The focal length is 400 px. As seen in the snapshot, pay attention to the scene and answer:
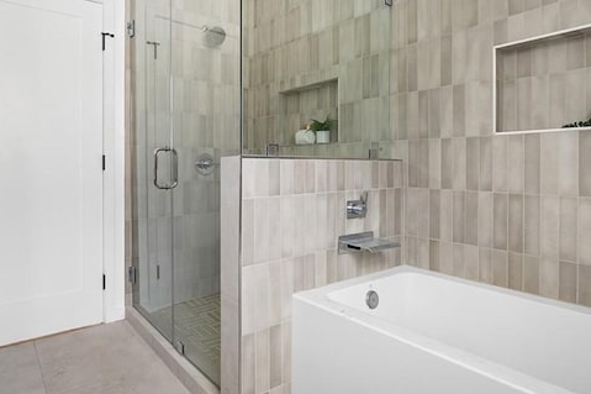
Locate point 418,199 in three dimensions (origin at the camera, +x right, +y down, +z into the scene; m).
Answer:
(0.69, 0.01, 2.24)

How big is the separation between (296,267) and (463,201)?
94cm

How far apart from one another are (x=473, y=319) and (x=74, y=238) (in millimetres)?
2439

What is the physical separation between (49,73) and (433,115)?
2.36m

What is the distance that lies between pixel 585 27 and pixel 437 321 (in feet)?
4.72

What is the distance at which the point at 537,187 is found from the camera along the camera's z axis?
177 centimetres

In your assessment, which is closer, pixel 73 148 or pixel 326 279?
pixel 326 279

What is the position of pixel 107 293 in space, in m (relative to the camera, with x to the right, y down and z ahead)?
(-1.30, 0.66, 2.85)

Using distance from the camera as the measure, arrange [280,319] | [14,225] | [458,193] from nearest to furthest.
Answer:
[280,319], [458,193], [14,225]

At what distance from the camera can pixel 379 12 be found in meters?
2.24

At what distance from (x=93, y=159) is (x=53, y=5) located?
1.01m

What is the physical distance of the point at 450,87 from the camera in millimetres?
2045

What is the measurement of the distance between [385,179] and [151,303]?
67.0 inches

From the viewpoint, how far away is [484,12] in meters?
1.89

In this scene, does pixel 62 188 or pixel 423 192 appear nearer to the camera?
pixel 423 192

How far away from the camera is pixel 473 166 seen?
1.99 metres

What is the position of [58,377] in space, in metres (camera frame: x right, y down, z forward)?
(-1.21, 0.92, 2.14)

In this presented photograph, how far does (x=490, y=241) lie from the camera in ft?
6.43

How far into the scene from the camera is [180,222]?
7.54 feet

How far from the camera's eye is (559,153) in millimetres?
1687

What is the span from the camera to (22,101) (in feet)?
8.06

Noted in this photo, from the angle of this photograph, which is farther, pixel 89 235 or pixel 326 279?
pixel 89 235

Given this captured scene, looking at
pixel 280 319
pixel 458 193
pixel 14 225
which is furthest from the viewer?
pixel 14 225
